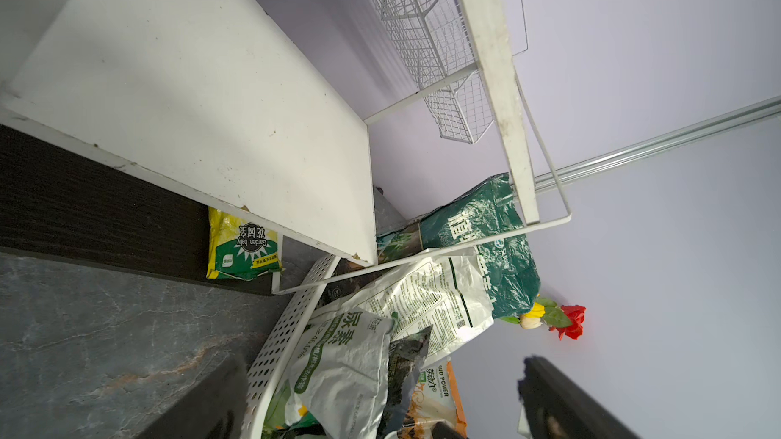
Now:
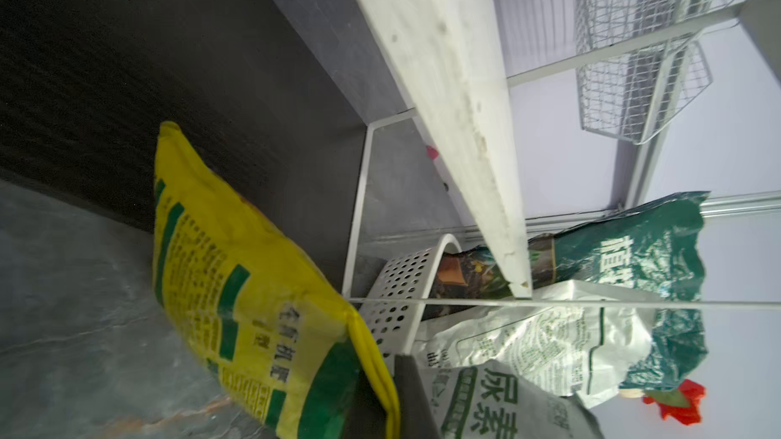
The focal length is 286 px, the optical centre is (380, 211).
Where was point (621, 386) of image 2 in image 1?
[493, 316]
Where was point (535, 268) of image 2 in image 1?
[408, 245]
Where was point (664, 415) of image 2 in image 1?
[560, 335]
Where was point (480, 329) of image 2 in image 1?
[370, 294]
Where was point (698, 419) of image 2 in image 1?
[581, 332]
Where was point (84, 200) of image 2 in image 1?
[84, 260]
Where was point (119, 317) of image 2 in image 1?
[114, 321]
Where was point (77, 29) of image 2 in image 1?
[65, 170]
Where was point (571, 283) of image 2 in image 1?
[428, 251]
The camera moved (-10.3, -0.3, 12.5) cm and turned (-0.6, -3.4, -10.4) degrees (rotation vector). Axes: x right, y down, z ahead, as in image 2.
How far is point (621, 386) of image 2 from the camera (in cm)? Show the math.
In image 1: (493, 316)
Lens distortion: small, but non-square pixels can throw off triangulation
Depth: about 34.1 cm
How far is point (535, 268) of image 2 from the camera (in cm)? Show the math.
In image 1: (408, 245)
Lens distortion: small
With the camera's turn undone = (408, 245) rotated by (0.6, 3.4, 10.4) degrees = (419, 248)
Disparity in x = 419 - 535 = -116 px
Pixels from centre = 419 - 380 = 39 px
Depth = (focal length * move right - pixels from centre * move ahead) / disparity = (286 * (-10.3) - 39 * 12.5) / (-116) = (-2945.8 - 487.5) / (-116) = -3433.3 / (-116) = 29.6 cm
